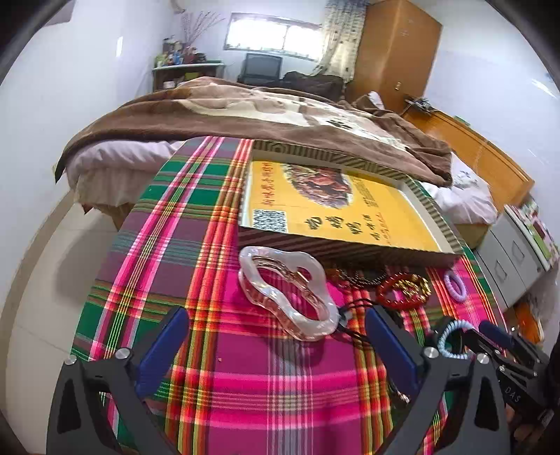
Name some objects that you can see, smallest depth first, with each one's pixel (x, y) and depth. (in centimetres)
- clear plastic hair claw: [300, 269]; 17.2 cm
- striped cardboard box: [329, 249]; 20.7 cm
- red bead bracelet: [409, 281]; 22.2 cm
- purple hair tie: [449, 275]; 24.1 cm
- brown blanket: [202, 106]; 61.1 cm
- black chair: [258, 69]; 183.3 cm

